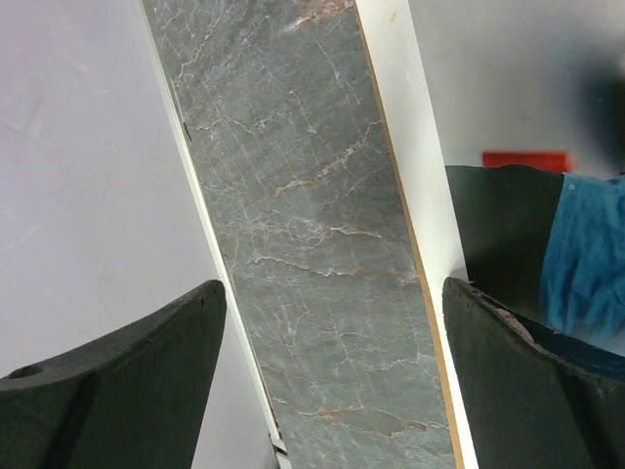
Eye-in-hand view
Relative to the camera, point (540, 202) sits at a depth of 119 mm.
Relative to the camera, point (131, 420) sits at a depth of 84 mm.
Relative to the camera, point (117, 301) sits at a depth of 291 mm.
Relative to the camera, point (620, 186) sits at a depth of 104 mm.
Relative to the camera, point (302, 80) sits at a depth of 159 mm.
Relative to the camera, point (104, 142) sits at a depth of 276 mm.
